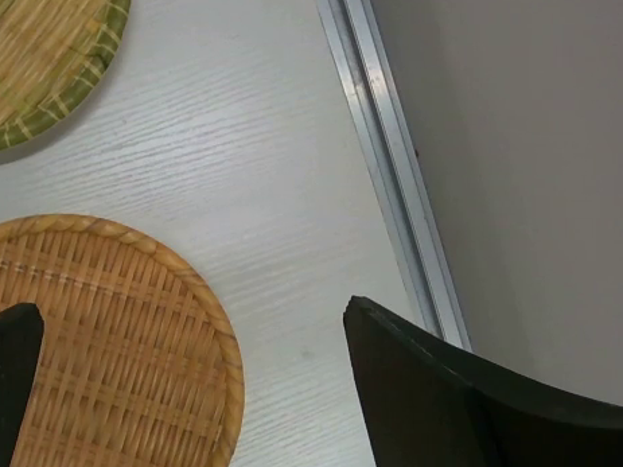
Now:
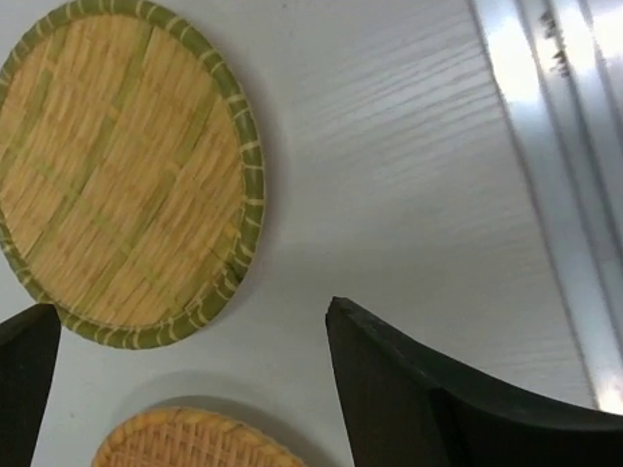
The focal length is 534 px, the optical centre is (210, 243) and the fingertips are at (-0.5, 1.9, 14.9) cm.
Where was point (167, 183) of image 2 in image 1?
out of view
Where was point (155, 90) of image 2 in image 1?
out of view
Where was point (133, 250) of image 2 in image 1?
out of view
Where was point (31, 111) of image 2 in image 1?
out of view
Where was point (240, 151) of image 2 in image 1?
out of view
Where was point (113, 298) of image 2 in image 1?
out of view
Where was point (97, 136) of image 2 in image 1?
out of view
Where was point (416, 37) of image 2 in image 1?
out of view
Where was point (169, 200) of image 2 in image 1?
[18, 3]
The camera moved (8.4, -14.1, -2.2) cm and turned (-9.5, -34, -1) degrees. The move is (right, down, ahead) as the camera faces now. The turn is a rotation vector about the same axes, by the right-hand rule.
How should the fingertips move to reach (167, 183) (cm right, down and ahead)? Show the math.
Same point in image 1: out of view, so can't triangulate
Depth ≈ 26.8 cm
Right of the camera = (x − centre x) × depth ÷ focal length = (167 − 210) × 26.8 ÷ 534 = -2.2 cm
Down from the camera = (y − centre y) × depth ÷ focal length = (183 − 243) × 26.8 ÷ 534 = -3.0 cm
Offset = (right, down, depth) − fingertips = (-2.2, -3.0, 26.8) − (-0.5, 1.9, 14.9) = (-1.7, -4.9, 11.9) cm
Between the fingers? no
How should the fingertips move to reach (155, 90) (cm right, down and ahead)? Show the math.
Same point in image 1: out of view, so can't triangulate
Depth ≈ 26.0 cm
Right of the camera = (x − centre x) × depth ÷ focal length = (155 − 210) × 26.0 ÷ 534 = -2.7 cm
Down from the camera = (y − centre y) × depth ÷ focal length = (90 − 243) × 26.0 ÷ 534 = -7.4 cm
Offset = (right, down, depth) − fingertips = (-2.7, -7.4, 26.0) − (-0.5, 1.9, 14.9) = (-2.2, -9.3, 11.1) cm
Between the fingers? no
